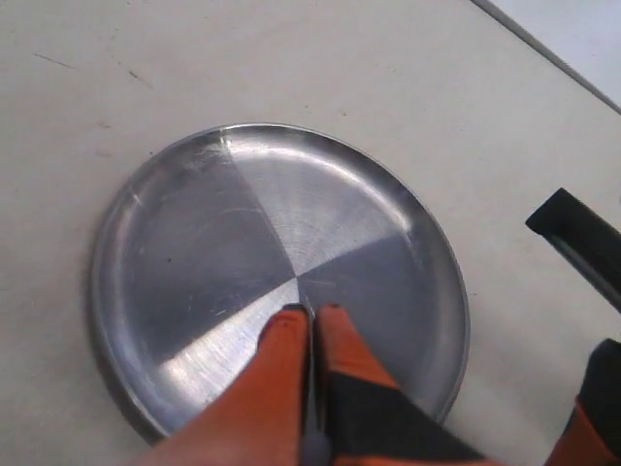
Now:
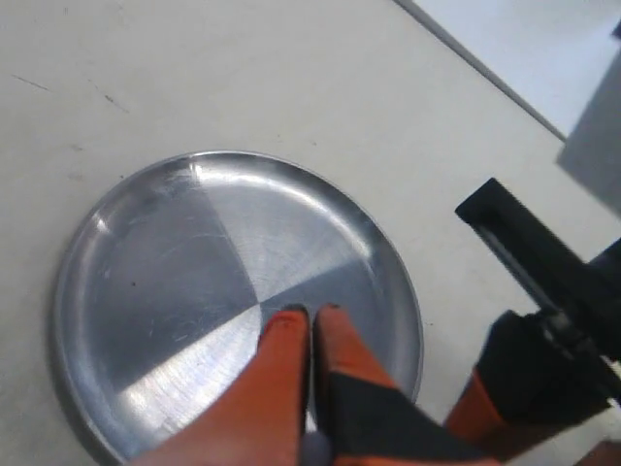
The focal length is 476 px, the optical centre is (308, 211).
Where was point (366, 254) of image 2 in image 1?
[404, 226]
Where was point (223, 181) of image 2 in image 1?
[254, 154]
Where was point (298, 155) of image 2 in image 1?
[328, 126]
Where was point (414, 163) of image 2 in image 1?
[450, 130]
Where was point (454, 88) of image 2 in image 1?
[488, 51]
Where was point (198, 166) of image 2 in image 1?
[228, 140]
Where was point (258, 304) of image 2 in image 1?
[295, 278]
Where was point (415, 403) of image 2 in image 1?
[463, 375]
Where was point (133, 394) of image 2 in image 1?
[175, 369]
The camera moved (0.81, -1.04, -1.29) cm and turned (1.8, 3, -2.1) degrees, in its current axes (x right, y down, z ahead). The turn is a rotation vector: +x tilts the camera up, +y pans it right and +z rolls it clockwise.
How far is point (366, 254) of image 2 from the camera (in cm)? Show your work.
Same point in image 1: (404, 226)
Lens distortion: small
Without the rotation = (404, 226) rotated by (-1.8, -3, 2.1) degrees = (378, 244)
Shift in x = 378 - 366 = 12 px
Pixels from centre = 378 - 308 = 70 px
Depth = (focal length × move right - pixels from centre × move ahead) / shift = (476 × 0.81 - 70 × (-1.29)) / 12 = (385.56 - (-90.3)) / 12 = 475.86 / 12 = 39.7 cm
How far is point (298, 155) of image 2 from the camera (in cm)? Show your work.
Same point in image 1: (328, 126)
Lens distortion: small
Without the rotation = (328, 126) rotated by (-1.8, -3, 2.1) degrees = (306, 142)
Shift in y = 142 - 155 = -13 px
Pixels from centre = 142 - 211 = -69 px
Depth = (focal length × move down - pixels from centre × move ahead) / shift = (476 × (-1.04) - (-69) × (-1.29)) / (-13) = (-495.04 - 89.01) / (-13) = -584.05 / (-13) = 44.9 cm
